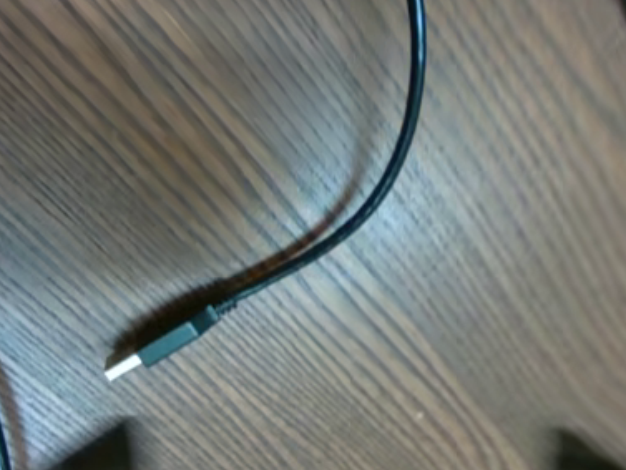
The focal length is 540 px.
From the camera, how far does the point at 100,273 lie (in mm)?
186

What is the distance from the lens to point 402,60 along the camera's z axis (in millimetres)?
192

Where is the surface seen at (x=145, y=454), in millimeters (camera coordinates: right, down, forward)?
(-64, 84, 207)

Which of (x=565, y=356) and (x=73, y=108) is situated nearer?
(x=73, y=108)

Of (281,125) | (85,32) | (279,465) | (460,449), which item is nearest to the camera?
(85,32)

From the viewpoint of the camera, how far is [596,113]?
216mm

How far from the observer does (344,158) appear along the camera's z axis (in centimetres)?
19.6

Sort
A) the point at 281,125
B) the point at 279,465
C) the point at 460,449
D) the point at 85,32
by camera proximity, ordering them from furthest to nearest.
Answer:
the point at 460,449 > the point at 279,465 > the point at 281,125 > the point at 85,32

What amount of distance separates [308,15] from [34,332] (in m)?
0.140

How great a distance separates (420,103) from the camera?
0.630ft

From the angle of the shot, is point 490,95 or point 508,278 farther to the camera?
point 508,278

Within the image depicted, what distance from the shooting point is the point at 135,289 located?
0.191 meters

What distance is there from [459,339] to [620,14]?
146 mm

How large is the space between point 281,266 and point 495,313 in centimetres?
9.9

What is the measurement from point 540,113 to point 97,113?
0.530ft

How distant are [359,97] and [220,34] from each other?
0.166 feet

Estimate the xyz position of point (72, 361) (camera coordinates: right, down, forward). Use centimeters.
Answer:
(-8.3, 4.4, 19.2)

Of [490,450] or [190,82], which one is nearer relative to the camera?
[190,82]

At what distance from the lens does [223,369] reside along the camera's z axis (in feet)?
0.675

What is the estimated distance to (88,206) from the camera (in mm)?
180

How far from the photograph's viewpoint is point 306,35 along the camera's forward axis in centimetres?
18.2

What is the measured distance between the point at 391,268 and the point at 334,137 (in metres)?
0.056

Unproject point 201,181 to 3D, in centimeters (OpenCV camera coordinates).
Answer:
(-3.7, -1.8, 18.6)
